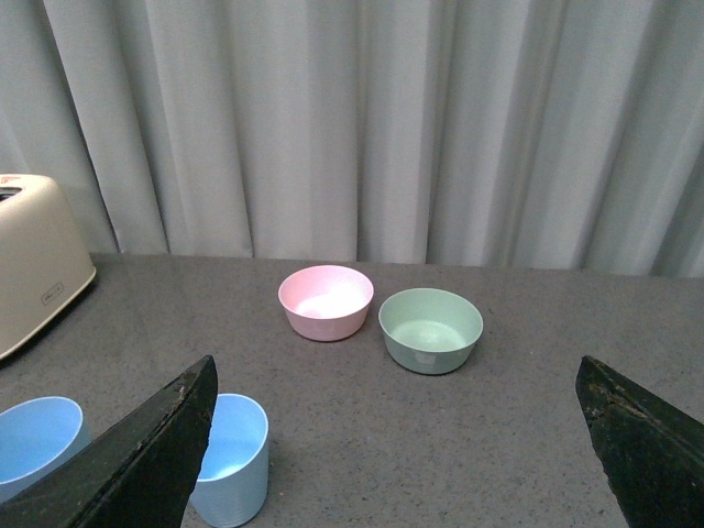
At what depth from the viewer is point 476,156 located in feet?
2.13

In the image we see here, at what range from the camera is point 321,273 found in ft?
2.00

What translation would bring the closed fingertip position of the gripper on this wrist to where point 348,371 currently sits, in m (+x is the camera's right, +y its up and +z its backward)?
(-0.013, -0.093, -0.396)

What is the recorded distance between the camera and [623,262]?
2.322 feet

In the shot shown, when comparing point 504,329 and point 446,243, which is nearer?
point 504,329

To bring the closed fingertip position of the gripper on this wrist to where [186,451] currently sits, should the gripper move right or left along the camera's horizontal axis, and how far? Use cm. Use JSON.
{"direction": "left", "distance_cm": 4.0}

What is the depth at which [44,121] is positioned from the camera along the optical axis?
0.61m

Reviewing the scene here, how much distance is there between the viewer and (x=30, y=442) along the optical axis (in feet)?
1.18

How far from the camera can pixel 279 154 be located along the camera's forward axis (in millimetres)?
636

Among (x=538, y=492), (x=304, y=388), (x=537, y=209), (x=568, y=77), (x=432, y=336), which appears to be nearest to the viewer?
(x=538, y=492)

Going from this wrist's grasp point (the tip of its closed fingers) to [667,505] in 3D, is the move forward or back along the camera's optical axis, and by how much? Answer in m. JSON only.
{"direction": "back", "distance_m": 0.026}

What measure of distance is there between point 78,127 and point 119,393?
403 mm

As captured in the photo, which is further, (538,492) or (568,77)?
(568,77)

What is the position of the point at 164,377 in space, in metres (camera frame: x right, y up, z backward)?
(-0.212, -0.122, -0.491)

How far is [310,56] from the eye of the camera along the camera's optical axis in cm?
55.0

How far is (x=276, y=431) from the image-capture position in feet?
1.40

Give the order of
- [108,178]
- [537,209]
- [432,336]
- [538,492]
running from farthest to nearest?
[537,209]
[108,178]
[432,336]
[538,492]

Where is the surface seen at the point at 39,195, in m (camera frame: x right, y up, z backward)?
(-0.392, 0.093, -0.543)

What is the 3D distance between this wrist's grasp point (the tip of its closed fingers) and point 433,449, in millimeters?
347

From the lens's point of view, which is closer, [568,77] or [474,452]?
[474,452]

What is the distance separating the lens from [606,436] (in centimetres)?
8.9

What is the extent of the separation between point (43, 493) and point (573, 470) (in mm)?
433

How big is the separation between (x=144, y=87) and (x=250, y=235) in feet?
0.85

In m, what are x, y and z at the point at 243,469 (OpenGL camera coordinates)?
(-0.077, -0.141, -0.307)

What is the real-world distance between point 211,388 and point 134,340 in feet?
1.69

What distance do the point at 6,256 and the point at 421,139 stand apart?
20.99 inches
